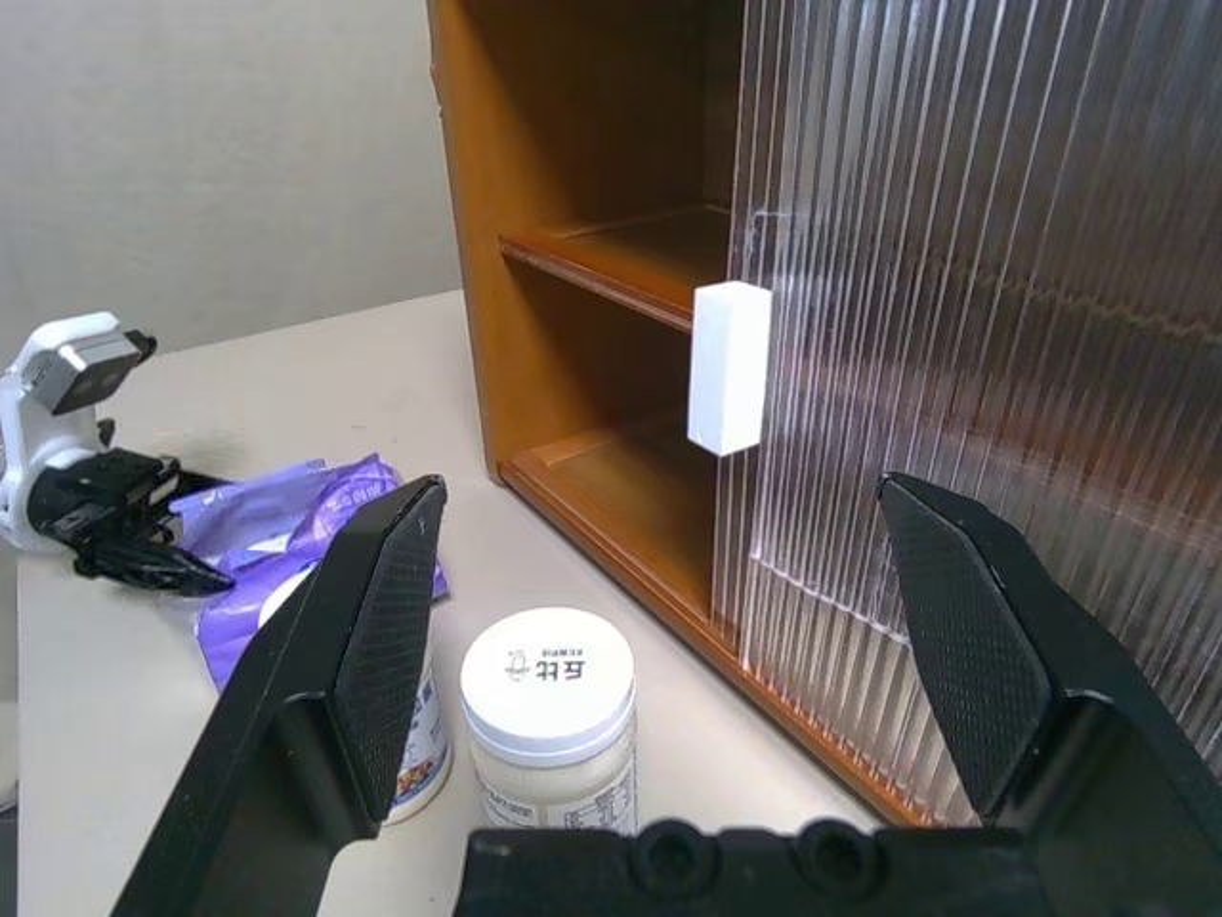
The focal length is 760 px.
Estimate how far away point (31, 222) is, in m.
0.803
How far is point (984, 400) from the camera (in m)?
0.177
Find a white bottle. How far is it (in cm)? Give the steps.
Position in the image: (548, 682)
Opposite edges: (469, 722), (635, 719)
Size in the image = √((635 − 469)² + (722 − 719)²) = 166 px
True size ≈ 4.5 cm
Distance from the camera = focal length × true size / size in the image = 760 × 4.5 / 166 = 20.6 cm
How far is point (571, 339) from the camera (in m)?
0.412
